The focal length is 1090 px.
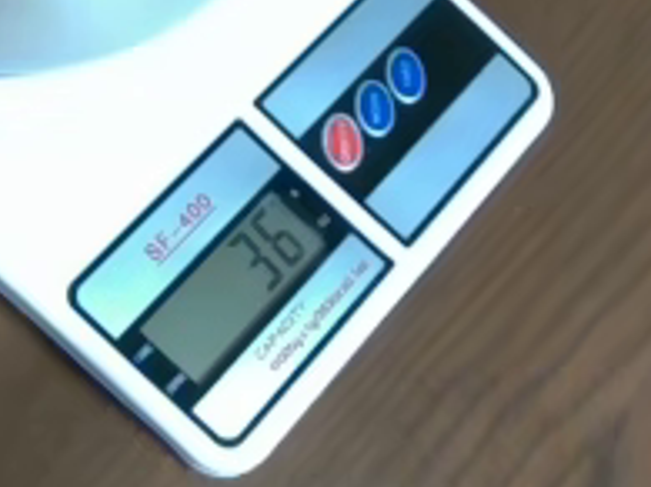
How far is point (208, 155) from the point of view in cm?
27.7

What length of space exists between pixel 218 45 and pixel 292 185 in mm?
42

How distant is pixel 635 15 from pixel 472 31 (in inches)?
2.76

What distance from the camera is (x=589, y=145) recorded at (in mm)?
334

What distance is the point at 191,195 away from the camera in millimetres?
272

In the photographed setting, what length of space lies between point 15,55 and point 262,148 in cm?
7.7

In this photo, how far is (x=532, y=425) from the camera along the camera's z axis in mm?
292

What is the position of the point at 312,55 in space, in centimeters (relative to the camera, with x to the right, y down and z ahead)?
(-0.5, -5.0, 29.6)

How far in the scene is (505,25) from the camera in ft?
1.131

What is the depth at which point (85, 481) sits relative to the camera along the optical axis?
0.841ft

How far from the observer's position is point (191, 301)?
26.3 centimetres

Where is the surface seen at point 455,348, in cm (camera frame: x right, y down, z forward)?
(3.4, 2.8, 29.6)

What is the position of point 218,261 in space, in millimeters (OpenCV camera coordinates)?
(-27, 5, 269)

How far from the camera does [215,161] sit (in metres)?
0.277

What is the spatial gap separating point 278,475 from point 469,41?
133 millimetres

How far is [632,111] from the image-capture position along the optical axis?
1.124 feet

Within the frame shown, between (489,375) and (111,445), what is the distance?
4.03 inches
